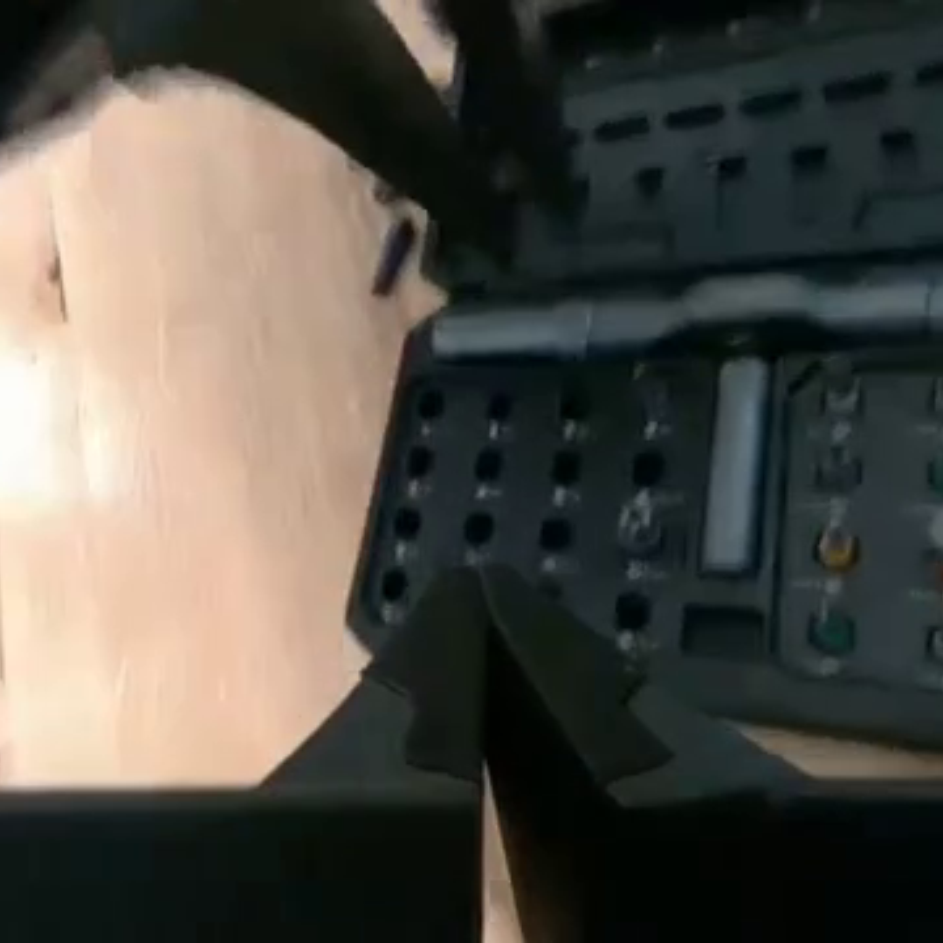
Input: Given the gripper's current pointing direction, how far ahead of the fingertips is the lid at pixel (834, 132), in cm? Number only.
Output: 11
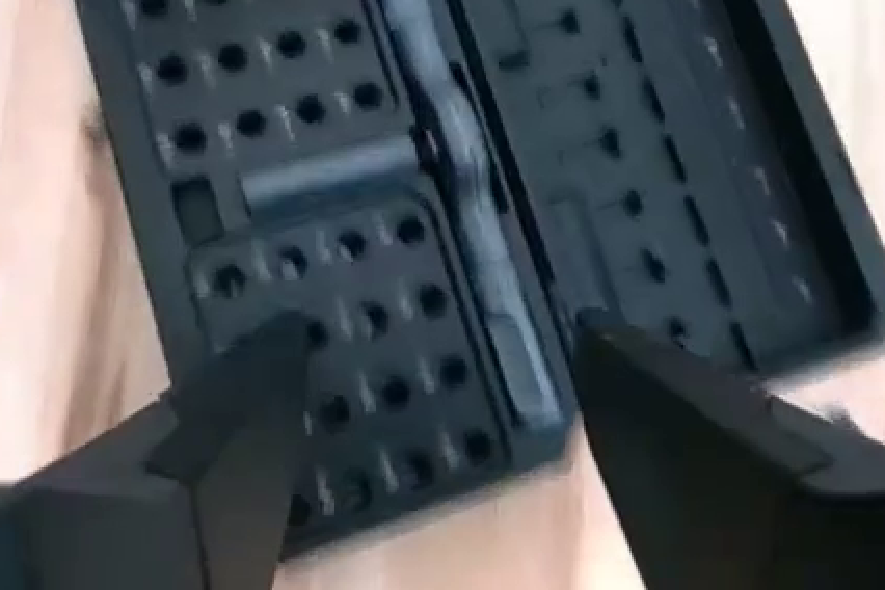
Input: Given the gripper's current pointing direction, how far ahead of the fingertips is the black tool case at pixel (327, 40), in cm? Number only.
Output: 7
